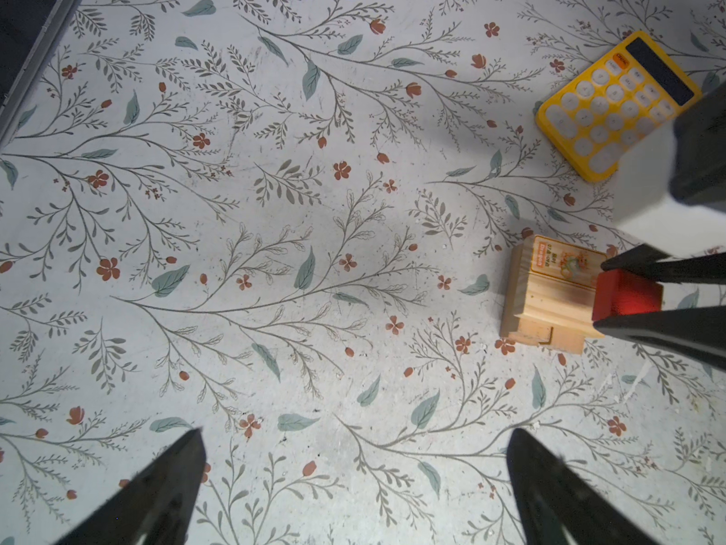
The camera's distance to the yellow calculator at (612, 103) comes out to 293mm.
Straight-line distance, the red cube at (624, 300) to point (236, 27): 383mm.
By my estimate, point (201, 79) is 283mm from the camera.
Of the red cube at (624, 300) and point (378, 339), the one with the larger depth is point (378, 339).
